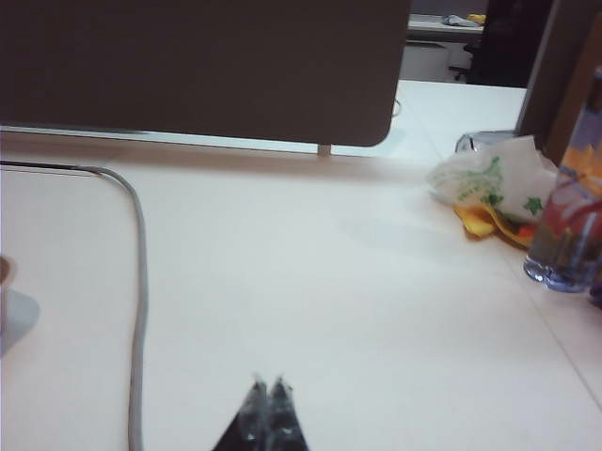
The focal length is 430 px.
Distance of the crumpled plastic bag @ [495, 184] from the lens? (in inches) 19.1 in
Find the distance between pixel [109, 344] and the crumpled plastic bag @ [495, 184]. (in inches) 16.4 in
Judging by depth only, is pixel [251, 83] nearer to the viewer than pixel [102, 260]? No
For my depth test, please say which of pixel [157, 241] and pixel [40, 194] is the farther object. Pixel [40, 194]
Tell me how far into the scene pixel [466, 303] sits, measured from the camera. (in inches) 15.1 in
